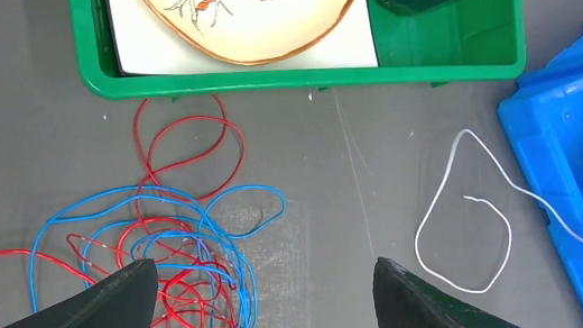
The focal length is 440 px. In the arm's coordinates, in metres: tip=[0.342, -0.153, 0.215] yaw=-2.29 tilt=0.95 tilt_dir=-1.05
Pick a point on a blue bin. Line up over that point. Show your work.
Blue bin: pixel (563, 173)
Going straight down, the gripper lands at: (159, 242)
Error right in the image ≈ 0.378 m
Error up in the image ≈ 0.059 m
Image right, in the arm's axes = (cos(yaw), sin(yaw)) = (cos(-2.29), sin(-2.29)) = (-0.659, -0.752)
Image up, in the arm's axes = (-sin(yaw), cos(yaw)) = (0.752, -0.659)
Move = error right × image right + error up × image up = 0.378 × (-0.659, -0.752) + 0.059 × (0.752, -0.659) = (-0.205, -0.323) m
Target = tip + move = (0.342, -0.153) + (-0.205, -0.323) = (0.137, -0.476) m
Length of the move = √((-0.205)² + (-0.323)²) = 0.383 m
Already lined up (within 0.02 m)? 0.383 ≥ 0.02, so no
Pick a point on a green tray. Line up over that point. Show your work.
Green tray: pixel (469, 38)
Going straight down, the gripper lands at: (159, 242)
Error right in the image ≈ 0.292 m
Error up in the image ≈ 0.189 m
Image right, in the arm's axes = (cos(yaw), sin(yaw)) = (cos(-2.29), sin(-2.29)) = (-0.659, -0.752)
Image up, in the arm's axes = (-sin(yaw), cos(yaw)) = (0.752, -0.659)
Move = error right × image right + error up × image up = 0.292 × (-0.659, -0.752) + 0.189 × (0.752, -0.659) = (-0.050, -0.344) m
Target = tip + move = (0.342, -0.153) + (-0.050, -0.344) = (0.292, -0.497) m
Length of the move = √((-0.050)² + (-0.344)²) = 0.348 m
Already lined up (within 0.02 m)? 0.348 ≥ 0.02, so no
